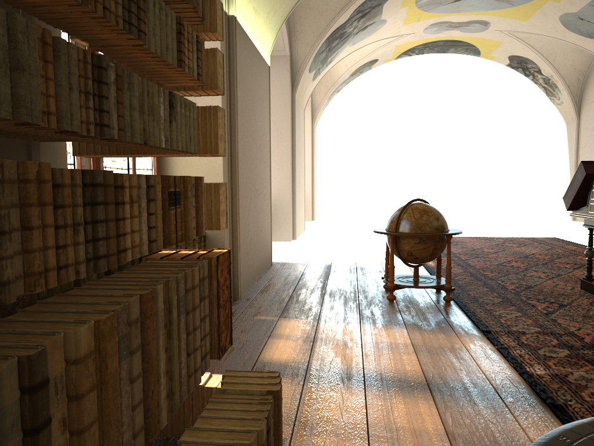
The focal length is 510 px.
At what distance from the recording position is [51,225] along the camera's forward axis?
1.29 metres

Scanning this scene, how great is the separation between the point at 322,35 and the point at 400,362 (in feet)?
37.3

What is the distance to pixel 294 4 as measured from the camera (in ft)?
33.6

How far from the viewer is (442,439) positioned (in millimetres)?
3369

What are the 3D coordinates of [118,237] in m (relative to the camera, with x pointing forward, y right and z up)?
(1.64, -0.57, -0.01)

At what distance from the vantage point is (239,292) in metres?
7.52

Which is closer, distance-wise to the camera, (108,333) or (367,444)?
(108,333)

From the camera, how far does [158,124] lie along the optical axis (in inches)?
84.9

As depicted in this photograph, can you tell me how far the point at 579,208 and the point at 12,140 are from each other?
7605 mm

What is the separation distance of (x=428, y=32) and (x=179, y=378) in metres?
20.2

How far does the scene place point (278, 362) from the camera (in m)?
4.83

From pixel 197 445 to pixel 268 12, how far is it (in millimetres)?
8291

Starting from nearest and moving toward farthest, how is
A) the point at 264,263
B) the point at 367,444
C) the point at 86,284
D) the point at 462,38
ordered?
the point at 86,284, the point at 367,444, the point at 264,263, the point at 462,38

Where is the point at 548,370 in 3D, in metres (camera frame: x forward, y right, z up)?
(4.51, 2.21, -1.20)

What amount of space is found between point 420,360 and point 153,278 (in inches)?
131

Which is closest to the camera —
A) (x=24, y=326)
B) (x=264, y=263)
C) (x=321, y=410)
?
(x=24, y=326)

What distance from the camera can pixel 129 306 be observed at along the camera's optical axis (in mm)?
1772

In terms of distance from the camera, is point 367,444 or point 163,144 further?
point 367,444

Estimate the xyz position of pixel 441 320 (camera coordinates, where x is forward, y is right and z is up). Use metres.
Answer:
(6.25, 1.76, -1.06)

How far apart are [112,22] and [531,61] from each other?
75.4 feet

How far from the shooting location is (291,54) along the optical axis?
1451 cm

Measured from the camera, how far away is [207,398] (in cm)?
327

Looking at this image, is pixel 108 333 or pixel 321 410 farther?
pixel 321 410
